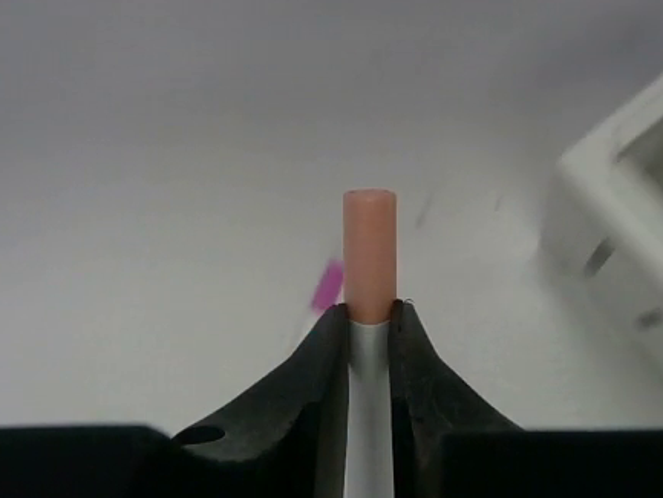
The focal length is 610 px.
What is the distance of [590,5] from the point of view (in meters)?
0.343

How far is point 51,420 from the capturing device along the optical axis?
392mm

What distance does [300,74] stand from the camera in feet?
1.286

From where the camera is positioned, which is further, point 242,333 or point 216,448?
point 242,333

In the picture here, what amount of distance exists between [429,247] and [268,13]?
198 mm

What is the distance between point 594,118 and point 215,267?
241 millimetres

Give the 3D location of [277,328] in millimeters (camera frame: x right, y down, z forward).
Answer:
(-30, 46, 359)

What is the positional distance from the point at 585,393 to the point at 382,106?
0.202 m

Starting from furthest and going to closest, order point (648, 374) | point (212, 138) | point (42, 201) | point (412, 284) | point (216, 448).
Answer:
point (42, 201) → point (212, 138) → point (412, 284) → point (648, 374) → point (216, 448)

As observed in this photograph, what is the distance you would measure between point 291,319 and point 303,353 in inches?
9.74

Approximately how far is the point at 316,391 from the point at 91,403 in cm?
33.4

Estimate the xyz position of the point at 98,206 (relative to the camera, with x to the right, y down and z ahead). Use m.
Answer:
(-0.153, -0.028, 0.416)

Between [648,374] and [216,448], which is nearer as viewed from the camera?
[216,448]

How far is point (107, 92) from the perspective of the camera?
43.5 centimetres

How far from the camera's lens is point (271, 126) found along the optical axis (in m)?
0.390

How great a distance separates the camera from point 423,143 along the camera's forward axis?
356 mm

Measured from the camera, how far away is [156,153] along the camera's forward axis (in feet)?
1.349

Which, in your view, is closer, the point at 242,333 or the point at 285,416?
the point at 285,416

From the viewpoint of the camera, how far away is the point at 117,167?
0.418m

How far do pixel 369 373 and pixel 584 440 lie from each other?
119mm

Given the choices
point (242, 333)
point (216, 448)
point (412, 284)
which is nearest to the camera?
point (216, 448)

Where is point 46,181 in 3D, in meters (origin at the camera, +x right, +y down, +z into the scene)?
(-0.194, -0.046, 0.434)

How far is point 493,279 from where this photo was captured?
32.7 centimetres
